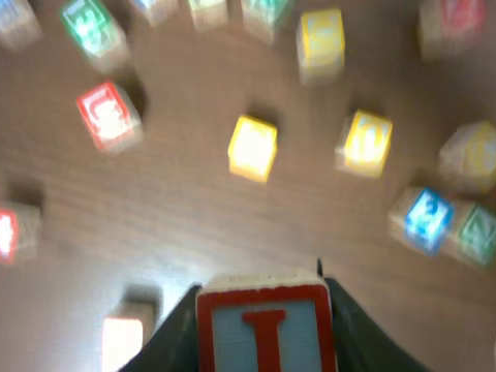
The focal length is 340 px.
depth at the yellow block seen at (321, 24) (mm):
242
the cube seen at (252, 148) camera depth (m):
0.25
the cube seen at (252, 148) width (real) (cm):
3
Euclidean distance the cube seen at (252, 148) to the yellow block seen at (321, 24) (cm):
10
